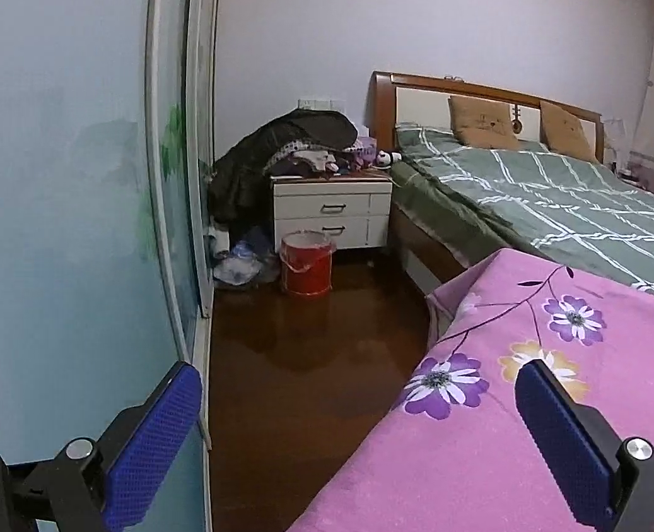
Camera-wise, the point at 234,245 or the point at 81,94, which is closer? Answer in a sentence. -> Between the point at 234,245 and the point at 81,94, the one that comes first in depth is the point at 81,94.
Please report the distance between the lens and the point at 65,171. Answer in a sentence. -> The point at 65,171 has a depth from the camera of 0.3m.
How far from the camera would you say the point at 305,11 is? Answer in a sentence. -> The point at 305,11 is at a depth of 1.8m.
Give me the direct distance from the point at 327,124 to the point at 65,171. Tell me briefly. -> Straight-line distance, the point at 327,124 to the point at 65,171: 1.6m.
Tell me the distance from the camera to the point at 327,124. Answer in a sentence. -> The distance between the lens and the point at 327,124 is 1.8m.
